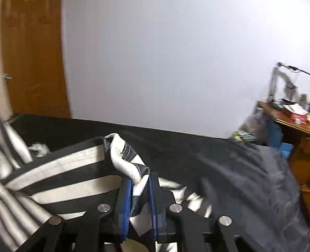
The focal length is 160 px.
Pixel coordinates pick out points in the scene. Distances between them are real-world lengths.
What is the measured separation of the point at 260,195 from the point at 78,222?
1.085ft

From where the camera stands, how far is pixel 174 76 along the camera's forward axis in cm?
146.0

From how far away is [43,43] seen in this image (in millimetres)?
1116

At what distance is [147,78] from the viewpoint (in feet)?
4.992

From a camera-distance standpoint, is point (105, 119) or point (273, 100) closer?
point (273, 100)

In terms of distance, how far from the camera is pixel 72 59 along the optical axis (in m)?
1.556

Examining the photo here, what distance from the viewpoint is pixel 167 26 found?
125.7cm

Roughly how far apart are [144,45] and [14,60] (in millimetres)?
1176

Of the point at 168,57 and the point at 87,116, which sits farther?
the point at 87,116

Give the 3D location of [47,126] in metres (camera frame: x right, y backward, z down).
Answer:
(-0.379, -0.479, -0.001)

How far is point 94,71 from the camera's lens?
1586mm

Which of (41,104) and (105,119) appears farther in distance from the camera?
(105,119)

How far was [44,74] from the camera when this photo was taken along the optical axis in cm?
125.1

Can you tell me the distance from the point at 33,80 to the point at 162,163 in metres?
1.451

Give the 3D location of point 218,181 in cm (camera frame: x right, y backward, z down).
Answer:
(12.9, -29.5, 10.9)

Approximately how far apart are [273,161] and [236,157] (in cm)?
12.0

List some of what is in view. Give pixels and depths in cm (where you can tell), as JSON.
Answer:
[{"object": "dark bed", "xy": [229, 160], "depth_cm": 35.5}, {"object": "striped garment", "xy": [74, 175]}]

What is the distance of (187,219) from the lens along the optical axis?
0.065 metres
